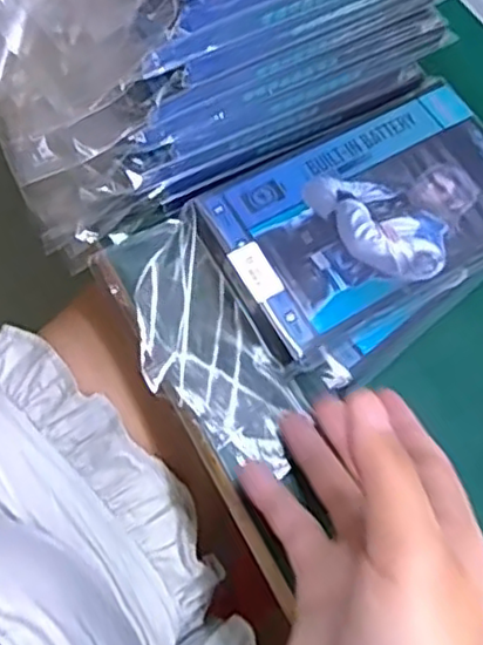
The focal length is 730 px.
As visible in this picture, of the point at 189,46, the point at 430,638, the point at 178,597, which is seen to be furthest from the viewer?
the point at 178,597

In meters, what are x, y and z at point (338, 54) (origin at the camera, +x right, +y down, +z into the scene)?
(0.048, -0.133, 0.348)

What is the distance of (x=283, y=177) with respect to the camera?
1.218 ft

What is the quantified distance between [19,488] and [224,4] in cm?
30.5

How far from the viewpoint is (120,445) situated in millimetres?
432

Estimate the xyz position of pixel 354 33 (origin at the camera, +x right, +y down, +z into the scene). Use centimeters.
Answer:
(5.5, -14.1, 34.1)

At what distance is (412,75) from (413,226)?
3.82 inches

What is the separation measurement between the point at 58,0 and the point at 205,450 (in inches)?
8.35

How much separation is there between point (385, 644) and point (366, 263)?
0.175 metres

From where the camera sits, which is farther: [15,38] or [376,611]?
[15,38]

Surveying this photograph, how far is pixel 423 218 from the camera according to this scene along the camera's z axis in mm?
372

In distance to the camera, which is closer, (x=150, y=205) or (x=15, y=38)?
(x=15, y=38)

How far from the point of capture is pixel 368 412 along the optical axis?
27.3 cm

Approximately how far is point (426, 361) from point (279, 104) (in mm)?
148

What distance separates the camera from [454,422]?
0.377 metres

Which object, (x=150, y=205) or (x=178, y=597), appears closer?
(x=150, y=205)

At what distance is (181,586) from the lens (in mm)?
478

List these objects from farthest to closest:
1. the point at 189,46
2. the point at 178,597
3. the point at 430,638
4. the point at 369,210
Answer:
the point at 178,597, the point at 369,210, the point at 189,46, the point at 430,638

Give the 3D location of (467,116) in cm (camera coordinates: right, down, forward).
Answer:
(12.4, -11.4, 39.7)

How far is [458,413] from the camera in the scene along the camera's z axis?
0.378 m

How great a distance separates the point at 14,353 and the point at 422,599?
0.325m

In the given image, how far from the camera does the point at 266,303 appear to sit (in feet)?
1.153

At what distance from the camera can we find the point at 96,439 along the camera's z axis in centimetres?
44.3
